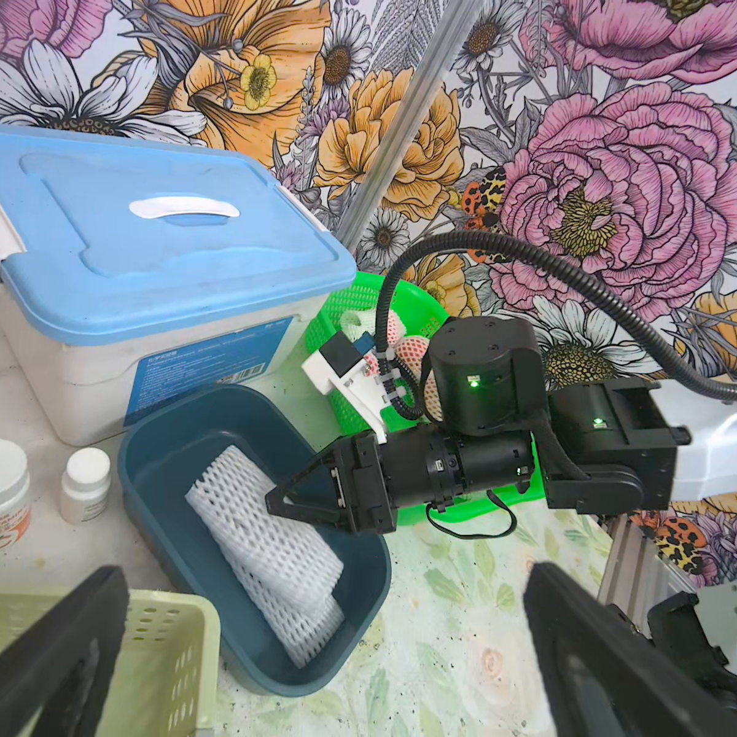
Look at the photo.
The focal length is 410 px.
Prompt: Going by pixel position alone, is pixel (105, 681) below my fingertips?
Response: yep

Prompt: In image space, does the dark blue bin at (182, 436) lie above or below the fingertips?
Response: above

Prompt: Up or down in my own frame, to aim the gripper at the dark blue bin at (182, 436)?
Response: down

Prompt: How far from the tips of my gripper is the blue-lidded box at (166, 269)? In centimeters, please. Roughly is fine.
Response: 29 centimeters

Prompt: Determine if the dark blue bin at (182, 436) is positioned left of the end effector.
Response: yep

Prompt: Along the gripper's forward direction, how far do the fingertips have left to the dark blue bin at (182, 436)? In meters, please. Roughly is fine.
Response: 0.28 meters

